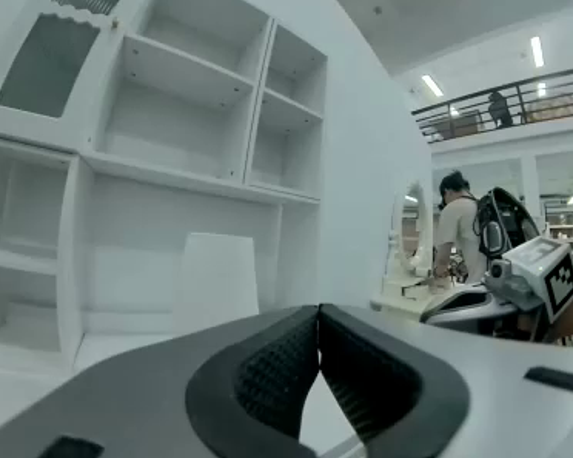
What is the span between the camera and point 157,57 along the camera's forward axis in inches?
20.23

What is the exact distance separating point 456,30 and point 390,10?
117.3 cm

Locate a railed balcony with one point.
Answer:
(529, 101)

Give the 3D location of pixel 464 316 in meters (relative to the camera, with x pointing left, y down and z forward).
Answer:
(-0.174, 0.094, 0.188)

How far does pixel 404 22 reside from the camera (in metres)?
2.567

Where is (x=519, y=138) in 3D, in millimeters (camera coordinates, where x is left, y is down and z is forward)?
(-3229, -1197, 2118)

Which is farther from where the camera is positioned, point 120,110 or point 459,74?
point 459,74

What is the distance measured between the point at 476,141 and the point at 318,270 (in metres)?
3.570

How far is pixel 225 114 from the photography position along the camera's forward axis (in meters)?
0.803

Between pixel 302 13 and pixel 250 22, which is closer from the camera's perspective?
pixel 250 22

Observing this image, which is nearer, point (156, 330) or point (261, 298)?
point (156, 330)

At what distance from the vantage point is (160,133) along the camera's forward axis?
27.98 inches

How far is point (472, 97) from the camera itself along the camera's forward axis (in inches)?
103.83

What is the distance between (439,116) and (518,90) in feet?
4.481

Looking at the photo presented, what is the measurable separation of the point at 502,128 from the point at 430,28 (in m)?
2.038

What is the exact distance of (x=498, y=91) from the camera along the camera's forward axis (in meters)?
2.276

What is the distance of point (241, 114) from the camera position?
68.0 centimetres

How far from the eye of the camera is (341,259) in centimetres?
126.1
